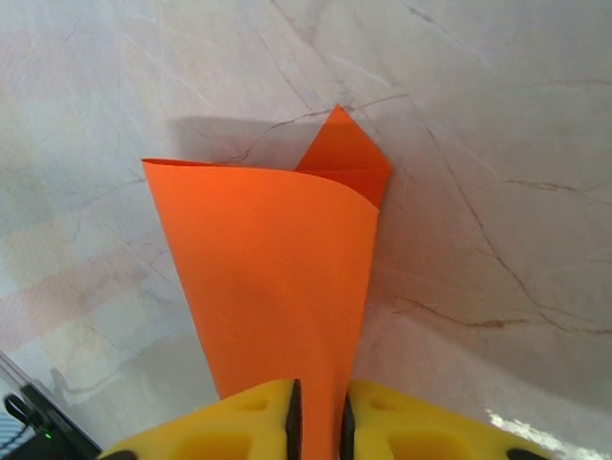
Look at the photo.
(1) how far is the hand from the paper at (269, 244) at the finger tips
Solution: 1.7 inches
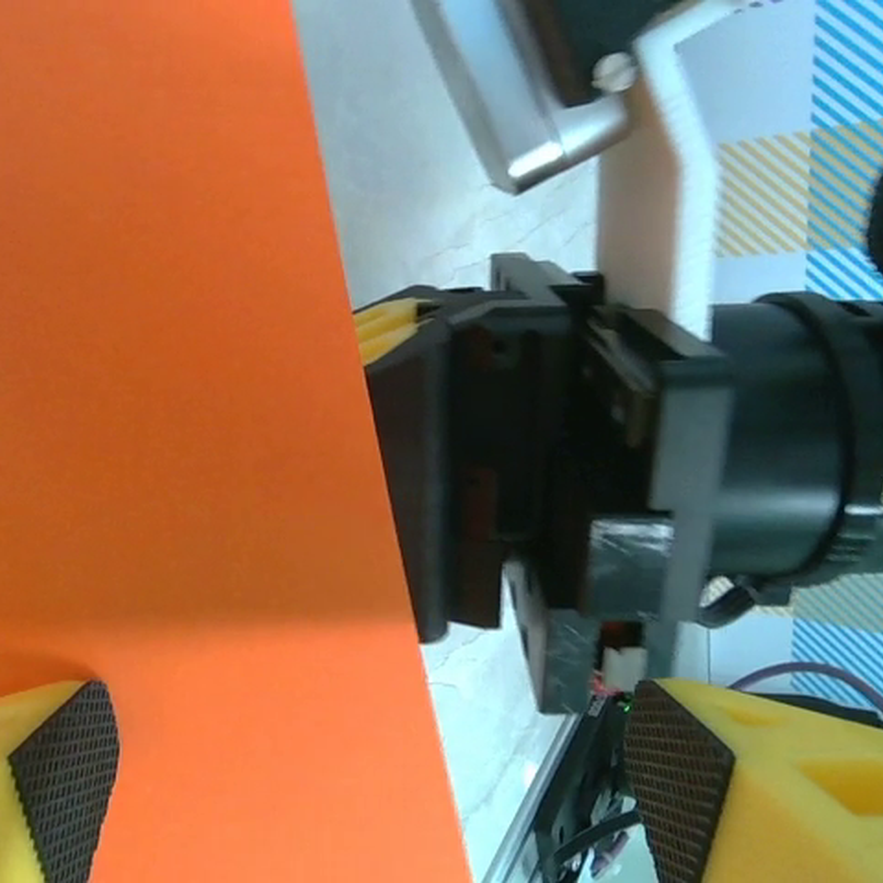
(2) how far is the hand from the orange sheet at (81, 449) at the finger tips
Solution: 1.9 inches
